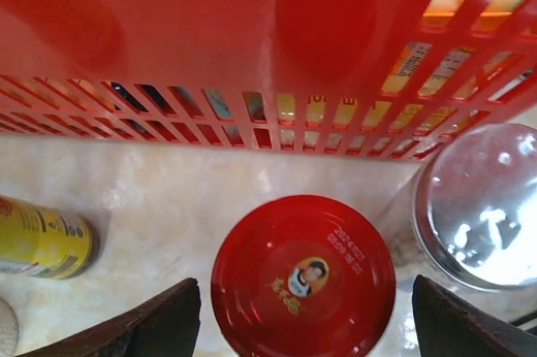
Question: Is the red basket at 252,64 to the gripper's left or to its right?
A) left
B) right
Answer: A

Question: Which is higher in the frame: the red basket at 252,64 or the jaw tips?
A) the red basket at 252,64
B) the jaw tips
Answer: A

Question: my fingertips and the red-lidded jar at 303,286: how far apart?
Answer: 0.9 centimeters

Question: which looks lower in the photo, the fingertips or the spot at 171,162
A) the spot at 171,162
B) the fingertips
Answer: B

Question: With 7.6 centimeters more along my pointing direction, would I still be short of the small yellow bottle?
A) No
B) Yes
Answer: A

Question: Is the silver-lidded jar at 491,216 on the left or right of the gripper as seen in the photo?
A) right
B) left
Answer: A

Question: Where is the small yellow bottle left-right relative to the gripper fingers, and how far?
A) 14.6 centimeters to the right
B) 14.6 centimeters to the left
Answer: B

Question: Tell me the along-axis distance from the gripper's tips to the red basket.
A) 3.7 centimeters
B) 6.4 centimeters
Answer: B

